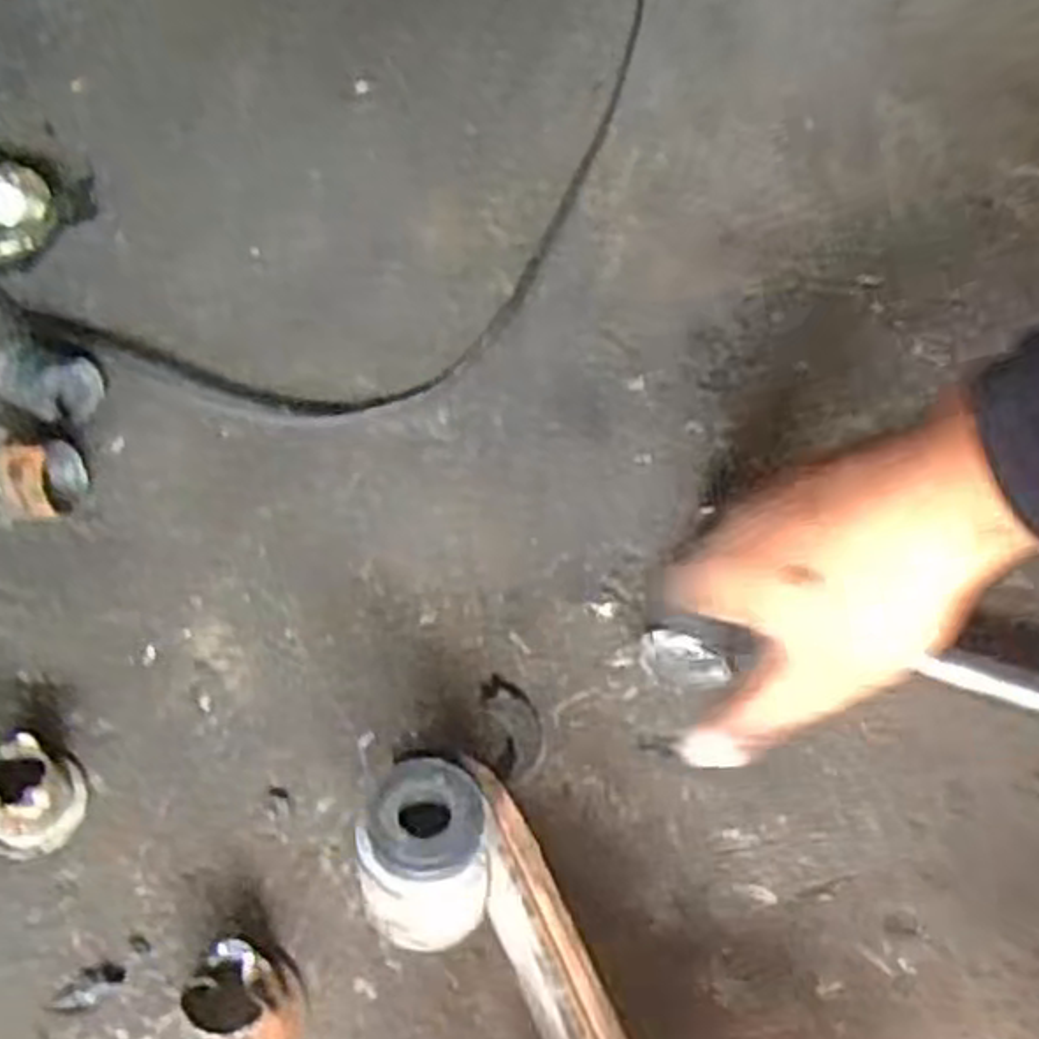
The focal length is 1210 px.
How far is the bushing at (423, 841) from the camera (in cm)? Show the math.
Edges: (422, 754), (422, 954)
Actual span: about 8.6 cm
Span in pixels = 954 - 754 = 200 px
Distance from the camera = focal length * actual span / span in pixels = 1210 * 8.6 / 200 = 52.0 cm
